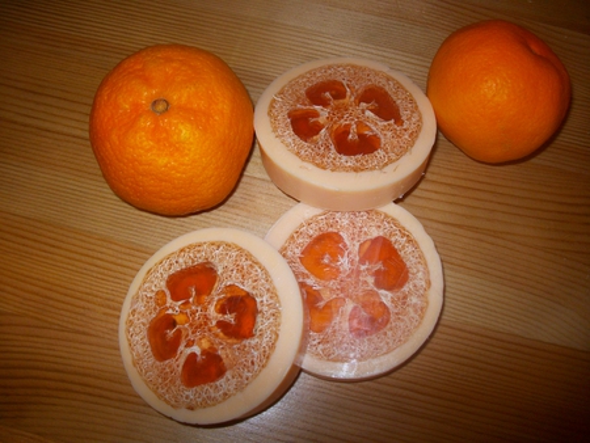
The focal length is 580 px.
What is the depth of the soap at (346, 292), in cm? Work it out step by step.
Opposite edges: (267, 242), (433, 243)
True size ≈ 7.7 cm
Size in the image = √((433 − 267)² + (243 − 242)²) = 166 px
Depth = focal length × true size / size in the image = 580 × 7.7 / 166 = 26.9 cm
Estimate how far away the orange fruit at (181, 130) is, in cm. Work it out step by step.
Opposite edges: (171, 44), (171, 216)
True size ≈ 7.8 cm
Size in the image = 216 − 44 = 172 px
Depth = focal length × true size / size in the image = 580 × 7.8 / 172 = 26.3 cm
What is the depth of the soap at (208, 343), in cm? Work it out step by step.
Opposite edges: (211, 227), (211, 425)
True size ≈ 8.9 cm
Size in the image = 425 − 227 = 198 px
Depth = focal length × true size / size in the image = 580 × 8.9 / 198 = 26.1 cm
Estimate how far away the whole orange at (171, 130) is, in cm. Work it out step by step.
Opposite edges: (171, 44), (171, 215)
True size ≈ 7.9 cm
Size in the image = 215 − 44 = 171 px
Depth = focal length × true size / size in the image = 580 × 7.9 / 171 = 26.8 cm
